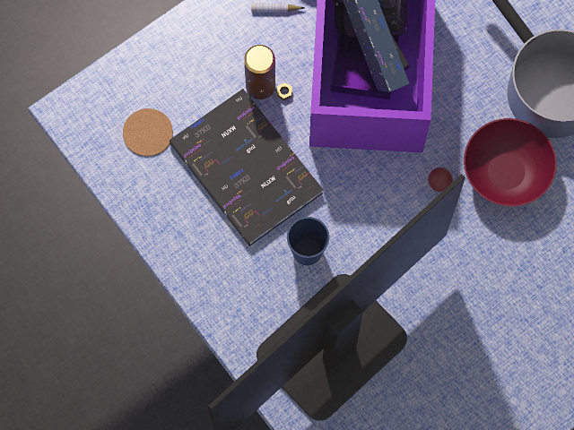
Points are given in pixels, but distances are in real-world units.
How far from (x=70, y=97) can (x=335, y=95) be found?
0.47 m

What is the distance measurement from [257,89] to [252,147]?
10.2 centimetres

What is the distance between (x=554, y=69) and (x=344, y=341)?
675 millimetres

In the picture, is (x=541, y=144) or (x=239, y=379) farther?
(x=541, y=144)

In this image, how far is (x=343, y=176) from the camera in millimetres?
3006

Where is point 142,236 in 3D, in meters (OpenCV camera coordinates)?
(-0.251, 0.038, 2.974)

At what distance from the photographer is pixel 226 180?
2.98 metres

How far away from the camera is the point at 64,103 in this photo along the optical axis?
3044mm

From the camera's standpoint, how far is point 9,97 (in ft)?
12.62

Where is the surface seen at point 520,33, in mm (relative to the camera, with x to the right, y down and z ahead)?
(405, -315, 2982)

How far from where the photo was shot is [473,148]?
117.65 inches

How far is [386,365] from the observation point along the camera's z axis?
9.549 ft

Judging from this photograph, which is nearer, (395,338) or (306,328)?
(306,328)

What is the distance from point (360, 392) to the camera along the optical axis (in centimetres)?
289.7

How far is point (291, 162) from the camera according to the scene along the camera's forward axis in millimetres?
2990
